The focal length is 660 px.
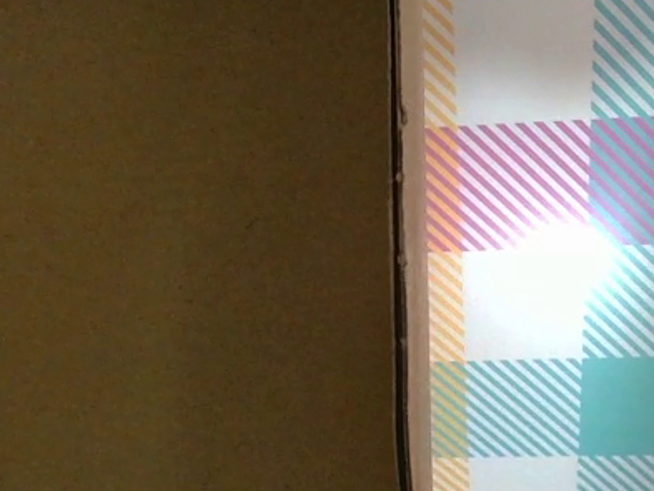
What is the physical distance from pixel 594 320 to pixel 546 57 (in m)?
0.188

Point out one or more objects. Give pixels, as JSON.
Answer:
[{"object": "panel", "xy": [127, 215]}]

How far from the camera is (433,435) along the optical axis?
0.507m

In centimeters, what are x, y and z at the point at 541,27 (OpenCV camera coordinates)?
(13.5, -13.7, 40.4)

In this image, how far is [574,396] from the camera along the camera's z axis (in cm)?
47.6

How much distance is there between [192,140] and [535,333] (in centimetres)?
39.2

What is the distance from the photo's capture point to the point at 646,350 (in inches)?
17.88

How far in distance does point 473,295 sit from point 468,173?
89mm

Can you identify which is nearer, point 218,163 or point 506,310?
point 218,163

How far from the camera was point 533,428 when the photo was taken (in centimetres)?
49.1

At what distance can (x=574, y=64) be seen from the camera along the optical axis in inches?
16.01

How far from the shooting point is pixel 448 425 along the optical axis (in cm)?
50.2

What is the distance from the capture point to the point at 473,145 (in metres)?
0.434

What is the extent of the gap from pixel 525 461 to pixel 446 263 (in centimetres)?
18.0

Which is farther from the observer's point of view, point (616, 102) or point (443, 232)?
point (443, 232)

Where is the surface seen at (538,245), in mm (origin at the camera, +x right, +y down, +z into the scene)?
(148, 0, 446)

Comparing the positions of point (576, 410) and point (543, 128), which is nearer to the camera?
point (543, 128)

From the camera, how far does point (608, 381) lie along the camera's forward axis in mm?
467
